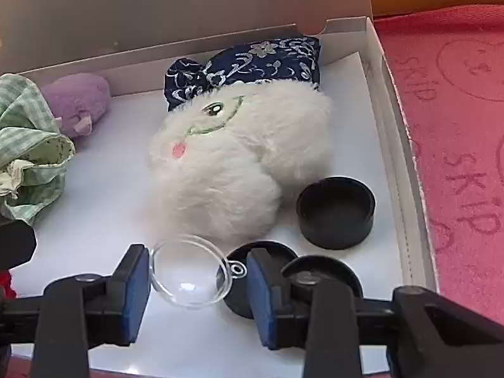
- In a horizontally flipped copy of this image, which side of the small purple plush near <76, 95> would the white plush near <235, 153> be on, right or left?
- left
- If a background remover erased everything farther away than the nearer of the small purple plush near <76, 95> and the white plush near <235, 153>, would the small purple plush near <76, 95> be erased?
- yes
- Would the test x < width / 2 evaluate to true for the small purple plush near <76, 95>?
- yes
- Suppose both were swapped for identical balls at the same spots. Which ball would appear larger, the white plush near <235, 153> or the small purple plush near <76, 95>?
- the white plush
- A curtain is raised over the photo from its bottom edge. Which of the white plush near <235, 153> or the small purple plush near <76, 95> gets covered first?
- the white plush
